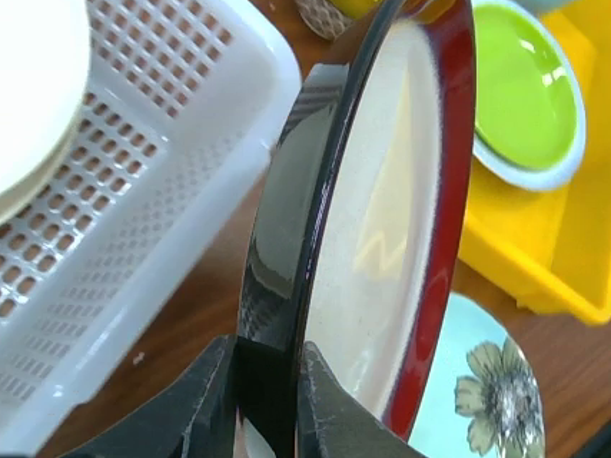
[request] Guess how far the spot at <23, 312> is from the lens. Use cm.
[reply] It's roughly 29.1 cm from the lens.
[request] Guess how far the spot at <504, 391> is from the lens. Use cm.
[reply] It's roughly 41.8 cm from the lens.
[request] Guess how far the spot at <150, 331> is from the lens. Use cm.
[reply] It's roughly 32.7 cm from the lens.
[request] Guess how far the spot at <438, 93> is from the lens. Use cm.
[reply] It's roughly 23.9 cm from the lens.
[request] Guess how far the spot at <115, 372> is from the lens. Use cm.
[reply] It's roughly 31.2 cm from the lens.
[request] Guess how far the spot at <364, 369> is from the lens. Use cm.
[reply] It's roughly 23.3 cm from the lens.
